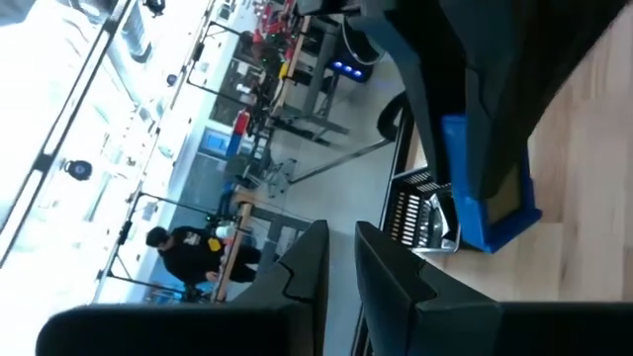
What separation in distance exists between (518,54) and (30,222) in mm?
4189

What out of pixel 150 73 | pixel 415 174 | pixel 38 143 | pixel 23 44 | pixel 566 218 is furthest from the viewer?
pixel 150 73

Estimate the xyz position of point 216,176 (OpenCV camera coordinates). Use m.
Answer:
(-1.227, -0.049, 3.836)

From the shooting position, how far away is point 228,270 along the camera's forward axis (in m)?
3.04

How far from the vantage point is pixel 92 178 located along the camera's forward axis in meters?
3.61

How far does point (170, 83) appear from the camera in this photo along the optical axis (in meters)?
3.81

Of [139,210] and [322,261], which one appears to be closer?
[322,261]

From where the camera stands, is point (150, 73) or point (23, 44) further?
point (150, 73)

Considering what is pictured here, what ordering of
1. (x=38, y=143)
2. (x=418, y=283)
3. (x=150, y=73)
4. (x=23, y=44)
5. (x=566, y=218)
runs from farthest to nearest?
(x=150, y=73) > (x=38, y=143) > (x=23, y=44) > (x=566, y=218) > (x=418, y=283)

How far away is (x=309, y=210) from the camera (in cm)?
421.6

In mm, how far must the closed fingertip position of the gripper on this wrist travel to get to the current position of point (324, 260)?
34

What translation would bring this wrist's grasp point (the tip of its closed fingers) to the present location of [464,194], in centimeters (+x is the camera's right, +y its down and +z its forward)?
(4.8, -1.4, 1.7)

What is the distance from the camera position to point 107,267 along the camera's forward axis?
11.812 ft

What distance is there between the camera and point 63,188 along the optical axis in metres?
3.40

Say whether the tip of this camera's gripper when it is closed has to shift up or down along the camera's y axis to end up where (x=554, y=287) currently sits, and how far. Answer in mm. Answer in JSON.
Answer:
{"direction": "down", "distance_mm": 72}

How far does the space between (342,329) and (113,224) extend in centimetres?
291.1

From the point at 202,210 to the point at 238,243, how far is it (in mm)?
980

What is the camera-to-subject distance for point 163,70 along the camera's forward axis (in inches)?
149.79

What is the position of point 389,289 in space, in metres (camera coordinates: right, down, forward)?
(0.017, 0.026, 0.077)

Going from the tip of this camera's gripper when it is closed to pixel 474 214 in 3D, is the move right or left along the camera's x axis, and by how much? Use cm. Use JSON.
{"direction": "right", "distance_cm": 5.3}

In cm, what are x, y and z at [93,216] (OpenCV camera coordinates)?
(-256.4, 40.4, 361.3)

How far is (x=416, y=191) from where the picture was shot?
18.94 inches

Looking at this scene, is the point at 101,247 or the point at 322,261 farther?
the point at 101,247

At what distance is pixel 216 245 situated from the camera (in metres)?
3.22

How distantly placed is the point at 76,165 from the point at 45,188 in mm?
550

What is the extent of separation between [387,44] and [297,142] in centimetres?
418.8

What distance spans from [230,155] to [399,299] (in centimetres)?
394.9
